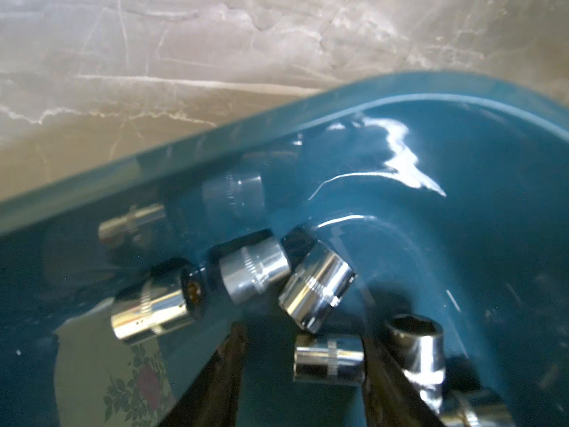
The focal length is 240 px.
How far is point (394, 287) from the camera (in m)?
0.096
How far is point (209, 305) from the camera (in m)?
0.097
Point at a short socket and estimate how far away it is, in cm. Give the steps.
Pixel: (253, 268)
Edge pixels: (224, 284), (285, 253)
Size in pixels = sqrt((285 - 224)^2 + (284 - 253)^2) = 68 px
Real size ≈ 2.3 cm
Distance from the camera = focal length * real size / size in pixels = 240 * 2.3 / 68 = 8.1 cm
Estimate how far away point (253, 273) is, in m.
0.085
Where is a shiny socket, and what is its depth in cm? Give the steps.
Pixel: (323, 276)
Edge pixels: (292, 318), (339, 256)
Size in pixels = sqrt((339 - 292)^2 + (318 - 256)^2) = 78 px
Real size ≈ 2.6 cm
Distance from the camera = focal length * real size / size in pixels = 240 * 2.6 / 78 = 8.0 cm
